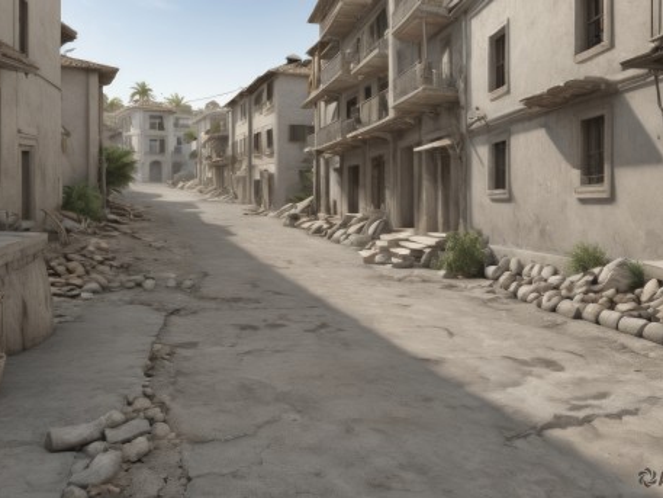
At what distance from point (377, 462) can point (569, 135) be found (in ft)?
31.0

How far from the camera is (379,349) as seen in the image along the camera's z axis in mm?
7696

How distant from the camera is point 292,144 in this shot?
36.7 metres

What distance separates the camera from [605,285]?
9.72 m

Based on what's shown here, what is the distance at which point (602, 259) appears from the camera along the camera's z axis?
35.6 ft

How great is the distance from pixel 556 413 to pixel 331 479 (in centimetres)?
232

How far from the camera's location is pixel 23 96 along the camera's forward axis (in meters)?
14.5

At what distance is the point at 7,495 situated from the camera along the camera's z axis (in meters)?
3.58

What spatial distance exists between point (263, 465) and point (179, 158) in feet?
241

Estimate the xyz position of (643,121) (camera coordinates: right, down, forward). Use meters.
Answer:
(4.85, -1.98, 9.93)

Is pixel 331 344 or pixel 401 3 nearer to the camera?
pixel 331 344

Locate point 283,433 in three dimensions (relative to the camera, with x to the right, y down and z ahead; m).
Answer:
(-0.36, 1.38, 4.79)

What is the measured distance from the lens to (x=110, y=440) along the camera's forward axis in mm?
4380

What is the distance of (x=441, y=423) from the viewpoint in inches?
200

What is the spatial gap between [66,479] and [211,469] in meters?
0.86

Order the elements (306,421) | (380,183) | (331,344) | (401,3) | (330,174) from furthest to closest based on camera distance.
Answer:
(330,174) → (380,183) → (401,3) → (331,344) → (306,421)

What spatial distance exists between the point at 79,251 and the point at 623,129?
440 inches

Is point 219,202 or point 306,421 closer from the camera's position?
point 306,421

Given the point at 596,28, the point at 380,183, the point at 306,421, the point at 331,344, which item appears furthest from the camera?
the point at 380,183

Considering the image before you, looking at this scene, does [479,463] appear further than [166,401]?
No

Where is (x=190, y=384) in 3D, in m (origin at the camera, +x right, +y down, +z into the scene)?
(-1.34, 1.28, 6.10)

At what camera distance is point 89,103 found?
964 inches

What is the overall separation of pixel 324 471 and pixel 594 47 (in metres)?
9.58
